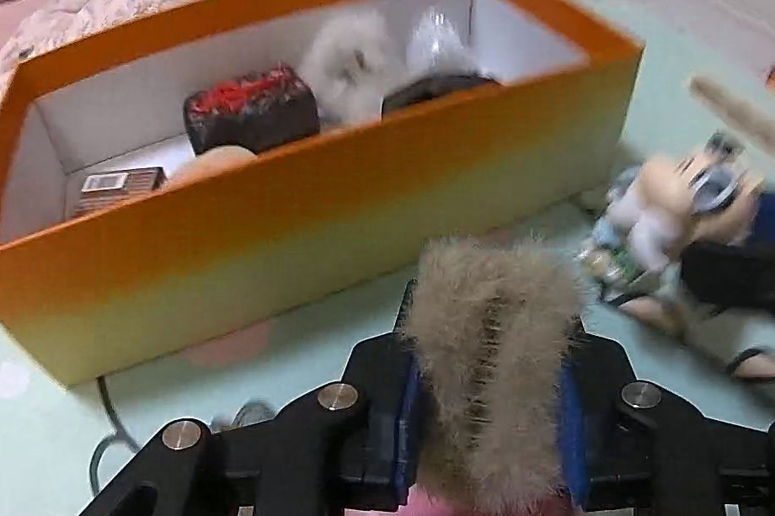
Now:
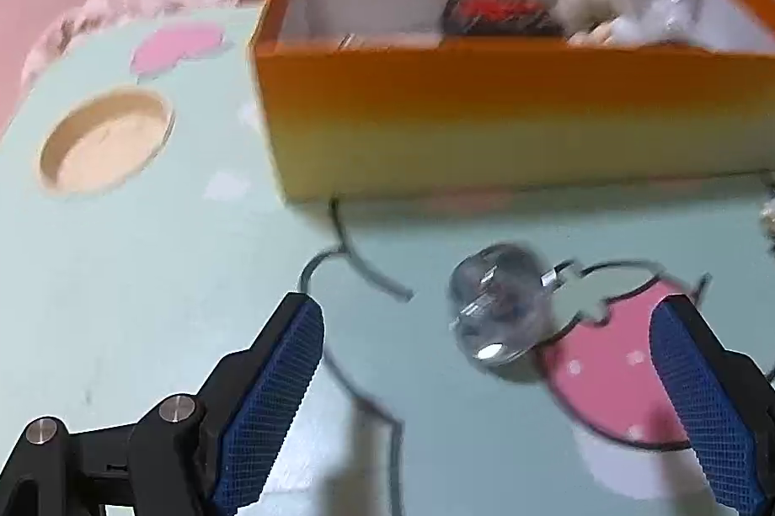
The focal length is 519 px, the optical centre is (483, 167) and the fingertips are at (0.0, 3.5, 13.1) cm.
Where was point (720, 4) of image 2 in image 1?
[498, 11]
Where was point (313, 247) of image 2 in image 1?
[95, 435]
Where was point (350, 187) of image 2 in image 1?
[110, 361]
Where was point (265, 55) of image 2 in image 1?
out of view
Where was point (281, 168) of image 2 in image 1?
[40, 360]
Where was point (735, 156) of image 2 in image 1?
[541, 190]
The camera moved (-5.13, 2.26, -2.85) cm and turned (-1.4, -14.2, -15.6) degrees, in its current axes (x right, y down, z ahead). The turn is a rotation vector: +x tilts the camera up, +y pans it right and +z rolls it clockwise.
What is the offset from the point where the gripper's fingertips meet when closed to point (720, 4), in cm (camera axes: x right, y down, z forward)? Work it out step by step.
In image 1: (498, 11)
Lens distortion: too large to triangulate
Depth by eye: about 28.1 cm
Right of the camera: about 14.4 cm
Down from the camera: about -9.9 cm
From the fingertips = (right, down, depth) - fingertips = (14.4, -9.9, 28.1) - (0.0, 3.5, 13.1) = (14.4, -13.4, 15.0) cm
Between the fingers? no
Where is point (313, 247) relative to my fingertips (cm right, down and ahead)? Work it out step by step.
In image 1: (95, 435)
Lens distortion: too large to triangulate
Depth by eye: about 17.8 cm
Right of the camera: about -6.1 cm
Down from the camera: about 2.9 cm
From the fingertips = (right, down, depth) - fingertips = (-6.1, 2.9, 17.8) - (0.0, 3.5, 13.1) = (-6.1, -0.6, 4.7) cm
Between the fingers? no
